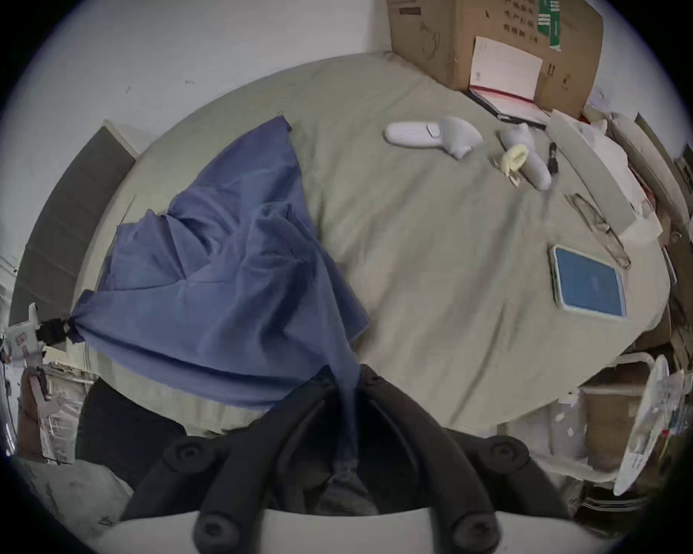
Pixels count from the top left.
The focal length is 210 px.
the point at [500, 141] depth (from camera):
242mm
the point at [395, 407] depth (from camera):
67mm
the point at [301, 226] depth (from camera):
214mm
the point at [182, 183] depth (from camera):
330mm
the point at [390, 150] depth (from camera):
255mm
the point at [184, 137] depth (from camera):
494mm
